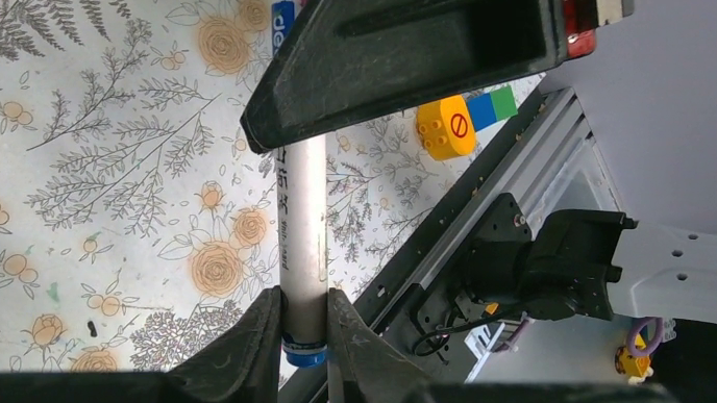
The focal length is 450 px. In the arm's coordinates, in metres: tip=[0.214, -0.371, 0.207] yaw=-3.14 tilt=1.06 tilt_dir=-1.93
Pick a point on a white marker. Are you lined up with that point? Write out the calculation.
White marker: at (299, 156)
Going straight down, the gripper lands at: (158, 287)
Gap right in the picture ≈ -0.014 m (measured in the arm's xy plane; from this camera angle, the point appears right of the landing spot)
Gap up in the picture ≈ 0.040 m
Picture right, in the arm's axes = (cos(yaw), sin(yaw)) = (cos(-3.14), sin(-3.14)) = (-1.000, -0.002)
Picture up, in the arm's axes = (-sin(yaw), cos(yaw)) = (0.002, -1.000)
Move = gap right · picture right + gap up · picture up = -0.014 · (-1.000, -0.002) + 0.040 · (0.002, -1.000) = (0.014, -0.040) m
New position = tip + move = (0.214, -0.371) + (0.014, -0.040) = (0.228, -0.411) m
Distance to move = √(0.014² + (-0.040)²) = 0.042 m
Lined up (within 0.02 m)? 0.042 ≥ 0.02, so no
